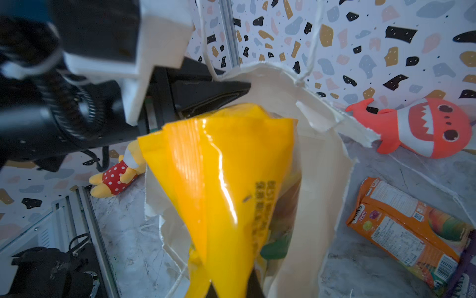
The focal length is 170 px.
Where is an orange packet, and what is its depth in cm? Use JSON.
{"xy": [420, 235], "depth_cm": 27.9}
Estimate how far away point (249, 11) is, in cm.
57.9
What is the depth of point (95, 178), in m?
0.464
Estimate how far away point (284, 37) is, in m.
0.550
